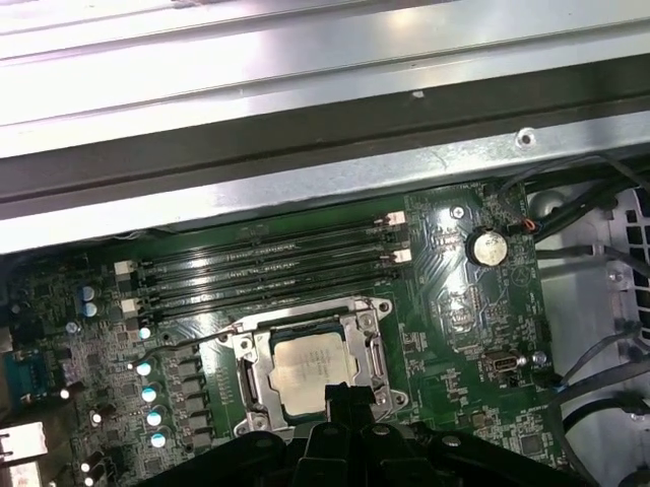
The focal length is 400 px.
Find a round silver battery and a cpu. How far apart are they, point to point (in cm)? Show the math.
Round silver battery: pixel (488, 247), depth: about 23.5 cm
Cpu: pixel (310, 370), depth: about 22.9 cm
Offset across the image: about 12.6 cm
Depth offset = 23.5 - 22.9 = 0.6 cm
Total distance = sqrt(offset across the image^2 + depth offset^2) = sqrt(12.6^2 + 0.6^2) = 12.6 cm
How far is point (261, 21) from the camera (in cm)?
25.3
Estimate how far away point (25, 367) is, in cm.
22.1
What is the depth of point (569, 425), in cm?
24.9
